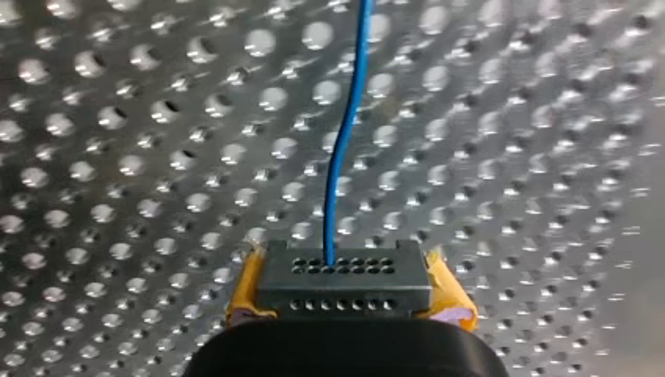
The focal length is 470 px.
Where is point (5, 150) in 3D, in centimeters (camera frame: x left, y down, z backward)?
(12.6, -2.0, -18.2)

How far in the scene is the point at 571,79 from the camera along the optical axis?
17.3 centimetres

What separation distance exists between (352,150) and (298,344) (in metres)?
0.118

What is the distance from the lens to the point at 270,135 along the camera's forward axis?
0.181m

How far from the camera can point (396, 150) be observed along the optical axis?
186 mm

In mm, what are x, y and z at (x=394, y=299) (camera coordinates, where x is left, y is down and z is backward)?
(-14, 23, -113)

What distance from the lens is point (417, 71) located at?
6.67 inches

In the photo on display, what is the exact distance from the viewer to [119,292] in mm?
222

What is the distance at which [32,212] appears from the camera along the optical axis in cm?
19.7

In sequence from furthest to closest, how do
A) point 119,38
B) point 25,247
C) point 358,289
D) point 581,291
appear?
point 581,291 > point 25,247 > point 119,38 > point 358,289

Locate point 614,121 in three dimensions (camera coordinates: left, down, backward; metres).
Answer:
(-0.107, -0.031, -0.182)

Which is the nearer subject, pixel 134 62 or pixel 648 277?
pixel 134 62

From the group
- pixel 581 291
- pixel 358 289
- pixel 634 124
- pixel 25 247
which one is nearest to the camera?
pixel 358 289

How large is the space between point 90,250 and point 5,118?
6.4 cm

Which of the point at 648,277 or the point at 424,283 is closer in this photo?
the point at 424,283

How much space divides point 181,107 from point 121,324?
0.396 ft

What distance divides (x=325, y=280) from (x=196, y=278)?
122 mm

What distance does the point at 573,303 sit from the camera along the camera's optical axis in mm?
234

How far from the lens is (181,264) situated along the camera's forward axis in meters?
0.214

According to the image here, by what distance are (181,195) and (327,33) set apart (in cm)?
8.8

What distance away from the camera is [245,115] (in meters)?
0.177

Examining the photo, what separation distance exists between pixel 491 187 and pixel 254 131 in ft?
0.325

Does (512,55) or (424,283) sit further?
(512,55)
